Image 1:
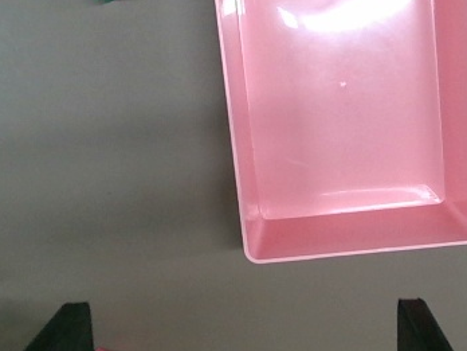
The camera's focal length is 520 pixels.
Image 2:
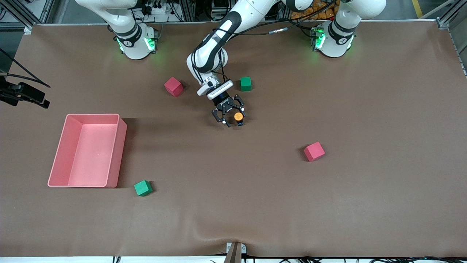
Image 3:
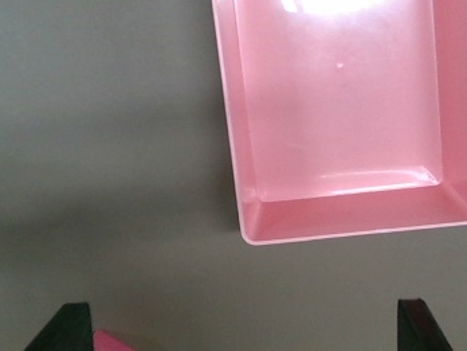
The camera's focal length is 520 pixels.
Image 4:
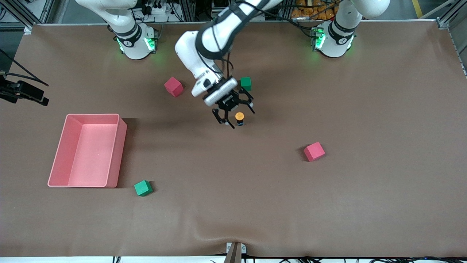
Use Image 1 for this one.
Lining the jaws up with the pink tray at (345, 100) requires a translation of 90 millimetres right and 29 millimetres up.
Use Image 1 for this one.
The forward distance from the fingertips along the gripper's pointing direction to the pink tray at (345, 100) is 438 millimetres.
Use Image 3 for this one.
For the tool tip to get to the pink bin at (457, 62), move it 196 millimetres right, 73 millimetres up and 371 millimetres forward.
